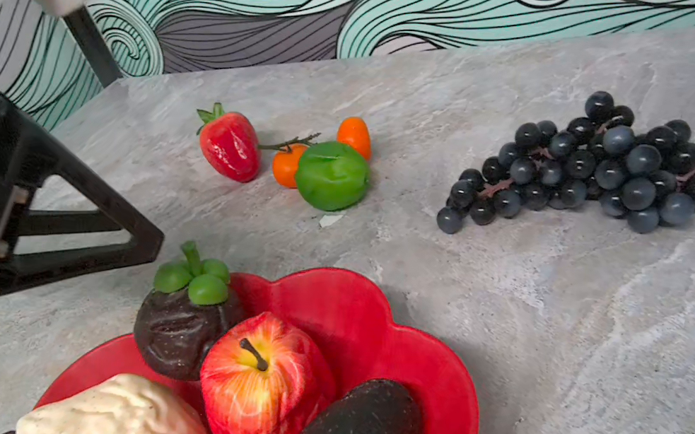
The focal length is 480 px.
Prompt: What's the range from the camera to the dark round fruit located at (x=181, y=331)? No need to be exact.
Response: 248 mm

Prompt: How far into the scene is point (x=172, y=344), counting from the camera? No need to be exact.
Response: 248 mm

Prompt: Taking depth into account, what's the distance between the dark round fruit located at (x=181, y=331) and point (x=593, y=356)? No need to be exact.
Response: 226 mm

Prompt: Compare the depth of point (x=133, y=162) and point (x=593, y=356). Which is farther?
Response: point (x=133, y=162)

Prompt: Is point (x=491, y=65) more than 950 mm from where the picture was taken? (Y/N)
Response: N

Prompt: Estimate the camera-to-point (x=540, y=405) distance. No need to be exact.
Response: 244 mm

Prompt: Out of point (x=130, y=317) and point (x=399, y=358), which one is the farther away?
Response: point (x=130, y=317)

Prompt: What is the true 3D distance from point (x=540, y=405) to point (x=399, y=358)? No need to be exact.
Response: 79 mm

